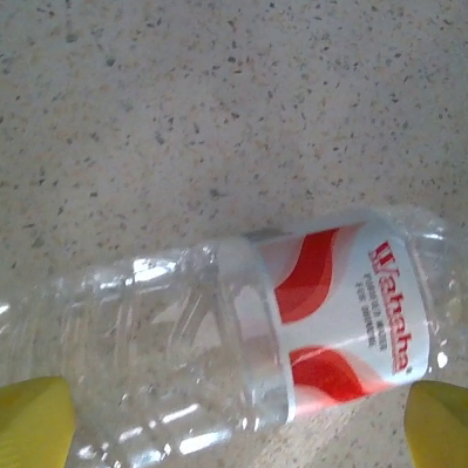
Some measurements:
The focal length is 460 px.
gap fingertips the plastic bottle near column 185, row 348:
41 mm
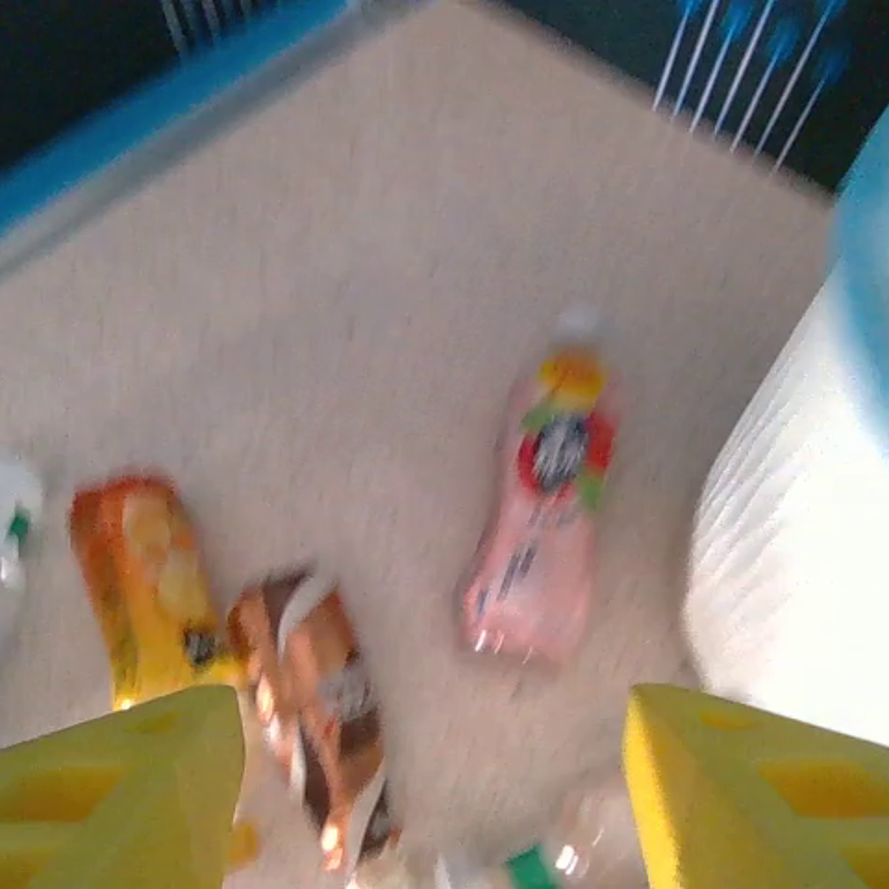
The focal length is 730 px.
gap fingertips the pink bottle near column 526, row 584:
266 mm
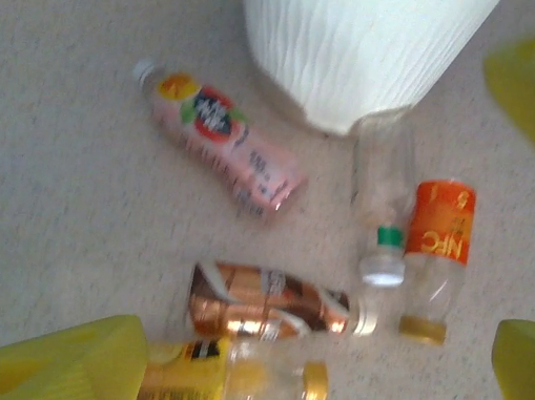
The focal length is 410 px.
gap fingertips the pink plastic bottle near column 262, row 173:
281 mm
